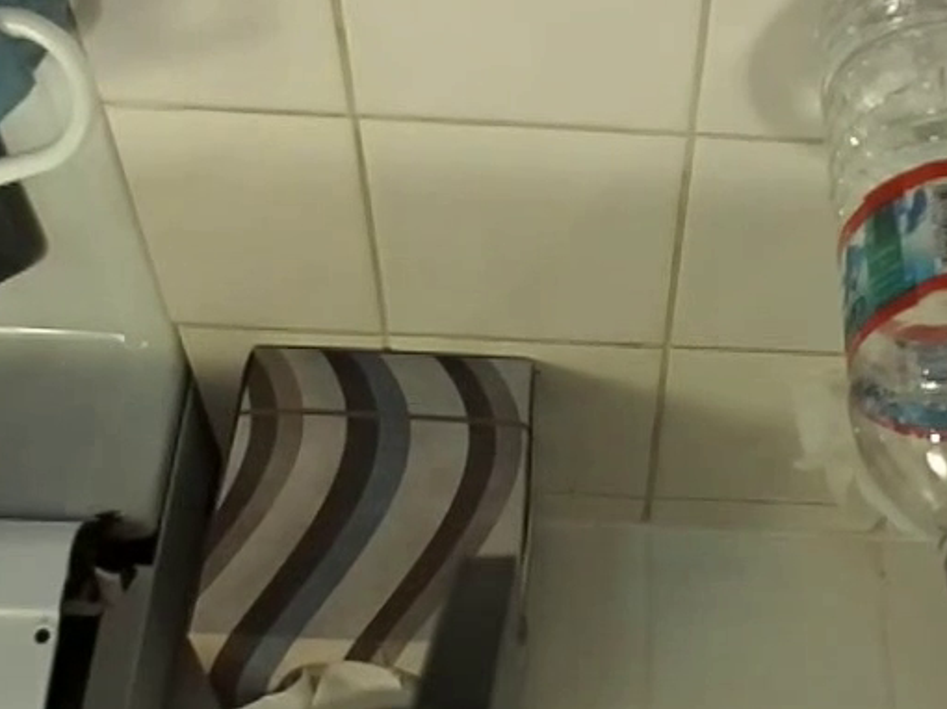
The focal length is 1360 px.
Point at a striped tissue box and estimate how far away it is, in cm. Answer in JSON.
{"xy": [377, 463], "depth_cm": 51.8}
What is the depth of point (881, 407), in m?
0.328
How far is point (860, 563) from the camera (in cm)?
63.8
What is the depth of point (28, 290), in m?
0.532
